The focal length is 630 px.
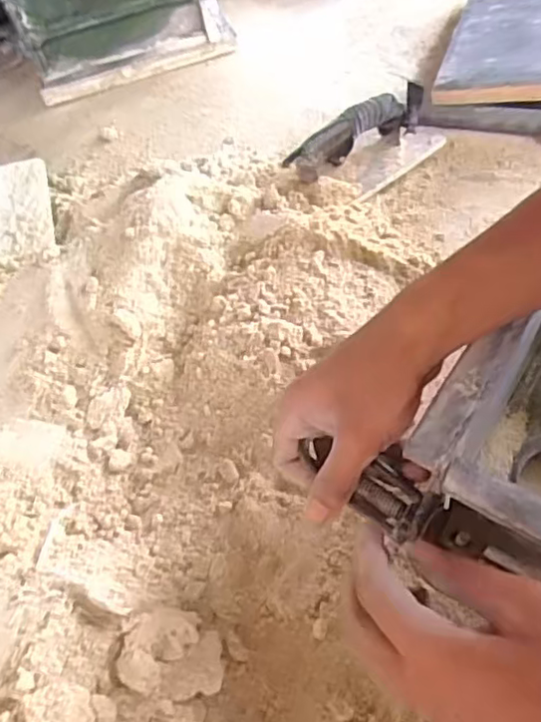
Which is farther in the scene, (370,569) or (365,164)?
(365,164)

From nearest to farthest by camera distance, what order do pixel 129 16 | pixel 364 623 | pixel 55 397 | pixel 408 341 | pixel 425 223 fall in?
pixel 364 623 → pixel 408 341 → pixel 55 397 → pixel 425 223 → pixel 129 16

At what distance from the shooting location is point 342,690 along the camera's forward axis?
0.349 m

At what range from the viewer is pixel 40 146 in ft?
2.281

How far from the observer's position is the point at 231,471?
1.420ft

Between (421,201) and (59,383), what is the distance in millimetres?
354

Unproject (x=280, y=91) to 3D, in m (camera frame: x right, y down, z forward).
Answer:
(0.011, -0.308, 0.697)

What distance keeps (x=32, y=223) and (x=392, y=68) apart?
1.439ft

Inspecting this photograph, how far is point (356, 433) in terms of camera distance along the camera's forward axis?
34.2 centimetres

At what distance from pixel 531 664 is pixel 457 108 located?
532 mm

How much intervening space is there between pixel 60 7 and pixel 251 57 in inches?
8.46

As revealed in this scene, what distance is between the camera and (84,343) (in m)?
0.468

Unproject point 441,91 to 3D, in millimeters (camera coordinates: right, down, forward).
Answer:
(174, -273, 612)

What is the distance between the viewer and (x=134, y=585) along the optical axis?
38.6 centimetres

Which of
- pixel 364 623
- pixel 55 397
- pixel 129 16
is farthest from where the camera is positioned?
pixel 129 16

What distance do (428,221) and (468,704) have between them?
41.0 cm

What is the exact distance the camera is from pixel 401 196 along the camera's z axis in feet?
1.886

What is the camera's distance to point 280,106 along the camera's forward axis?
0.688m

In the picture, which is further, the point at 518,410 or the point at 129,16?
the point at 129,16

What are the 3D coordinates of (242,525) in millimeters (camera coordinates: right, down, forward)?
(-18, 105, 412)

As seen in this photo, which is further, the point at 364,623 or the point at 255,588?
the point at 255,588

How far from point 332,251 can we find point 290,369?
0.111 m

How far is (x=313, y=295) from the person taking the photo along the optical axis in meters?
0.464
